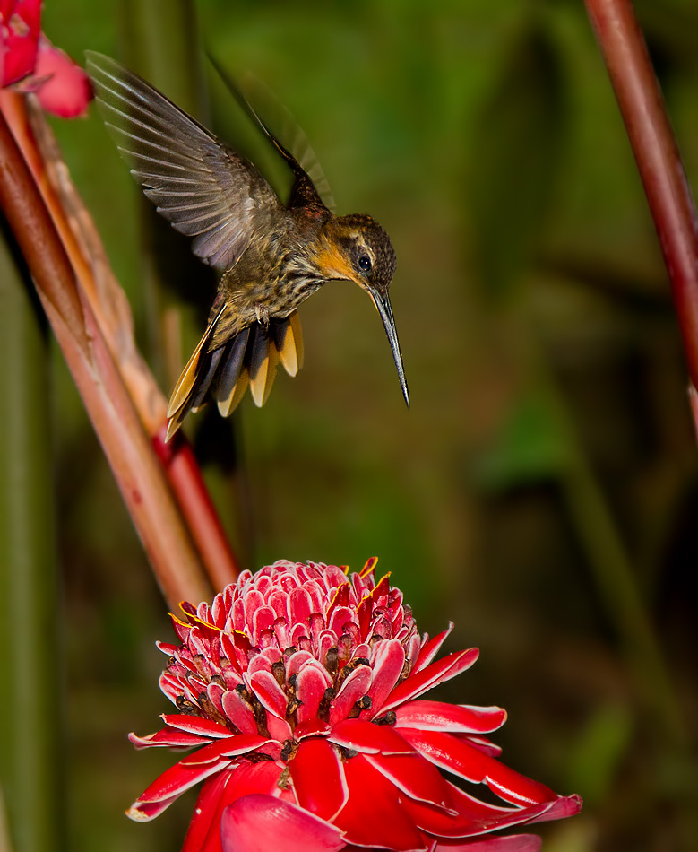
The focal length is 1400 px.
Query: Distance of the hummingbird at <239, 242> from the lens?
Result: about 39.3 cm
